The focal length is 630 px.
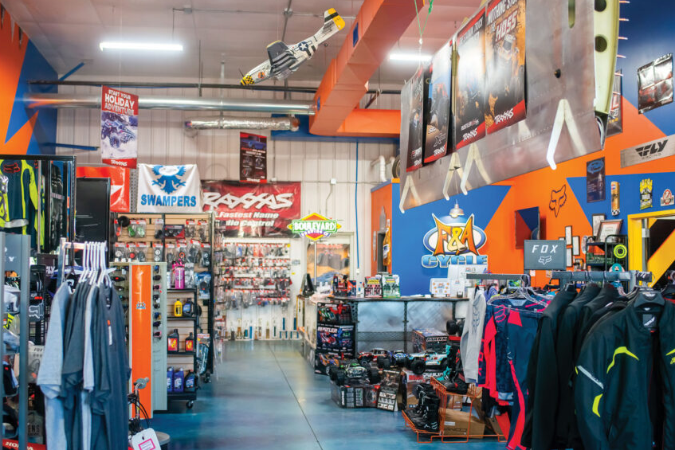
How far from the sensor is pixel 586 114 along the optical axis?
227cm

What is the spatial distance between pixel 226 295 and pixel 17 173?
9.76 meters

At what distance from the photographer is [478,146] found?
10.9ft

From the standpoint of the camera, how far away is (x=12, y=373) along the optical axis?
354 centimetres

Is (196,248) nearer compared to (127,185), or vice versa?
(196,248)

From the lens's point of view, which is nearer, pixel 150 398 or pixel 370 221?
pixel 150 398

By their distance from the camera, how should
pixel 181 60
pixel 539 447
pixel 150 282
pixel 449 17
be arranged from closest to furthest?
pixel 539 447
pixel 150 282
pixel 449 17
pixel 181 60

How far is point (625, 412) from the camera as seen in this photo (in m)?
2.93

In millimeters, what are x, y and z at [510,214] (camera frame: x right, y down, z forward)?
(3385, -200, 12281)

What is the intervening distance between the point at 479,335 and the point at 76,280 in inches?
114

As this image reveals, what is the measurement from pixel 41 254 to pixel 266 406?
4.33 metres

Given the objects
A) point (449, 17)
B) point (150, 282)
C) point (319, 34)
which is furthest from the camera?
point (449, 17)

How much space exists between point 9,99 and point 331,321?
20.5ft

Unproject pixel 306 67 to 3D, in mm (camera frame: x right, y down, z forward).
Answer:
(-628, -3175, 12679)

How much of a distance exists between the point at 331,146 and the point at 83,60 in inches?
217

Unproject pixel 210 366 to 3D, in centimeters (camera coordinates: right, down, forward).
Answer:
(-184, 206, 901)

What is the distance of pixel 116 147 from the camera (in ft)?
29.5

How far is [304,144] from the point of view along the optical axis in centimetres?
1449

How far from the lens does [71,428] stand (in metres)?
3.28

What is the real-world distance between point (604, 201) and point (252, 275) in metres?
8.07

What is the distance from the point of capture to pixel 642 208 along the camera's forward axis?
791cm

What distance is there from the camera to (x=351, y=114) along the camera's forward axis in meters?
13.0

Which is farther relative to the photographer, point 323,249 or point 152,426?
point 323,249
